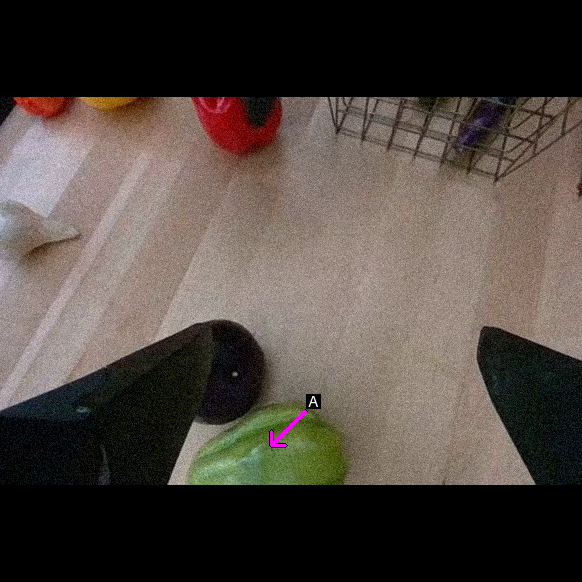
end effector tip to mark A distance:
136 mm
